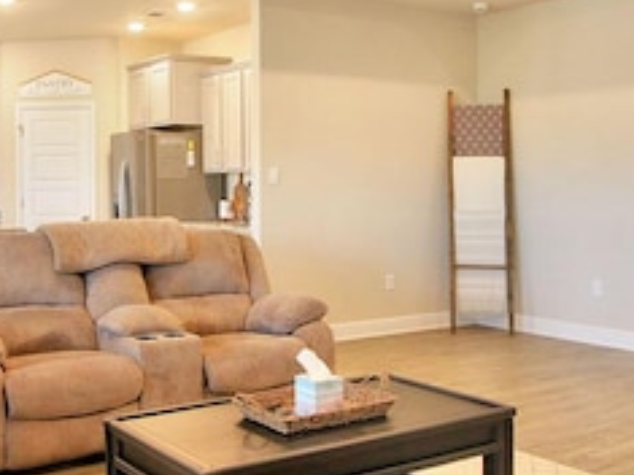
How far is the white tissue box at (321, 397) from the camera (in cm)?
287.6
